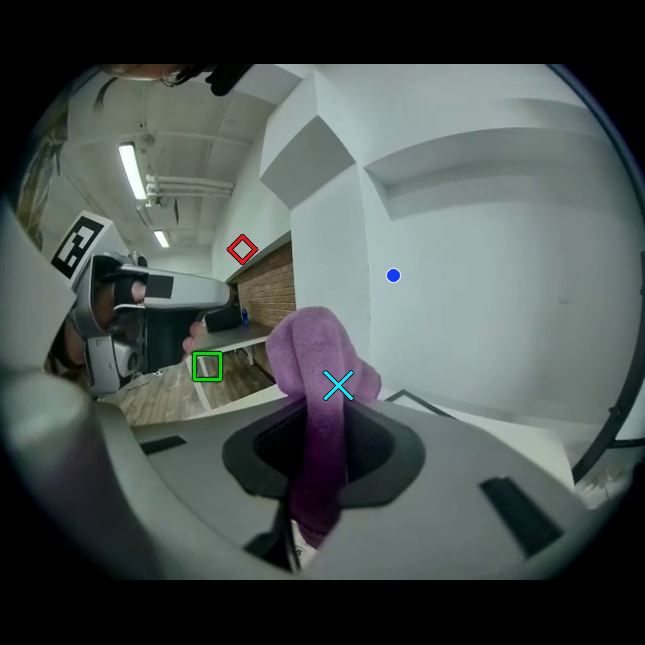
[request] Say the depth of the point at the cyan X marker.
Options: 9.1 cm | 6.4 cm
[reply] 9.1 cm
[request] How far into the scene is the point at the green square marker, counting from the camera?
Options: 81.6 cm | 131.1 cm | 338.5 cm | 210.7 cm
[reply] 210.7 cm
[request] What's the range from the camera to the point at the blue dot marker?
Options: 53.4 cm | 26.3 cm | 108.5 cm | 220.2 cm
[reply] 53.4 cm
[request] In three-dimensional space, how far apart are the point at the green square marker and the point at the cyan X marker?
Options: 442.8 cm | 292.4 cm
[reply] 292.4 cm
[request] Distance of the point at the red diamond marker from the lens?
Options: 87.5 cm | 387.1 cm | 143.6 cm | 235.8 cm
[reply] 143.6 cm
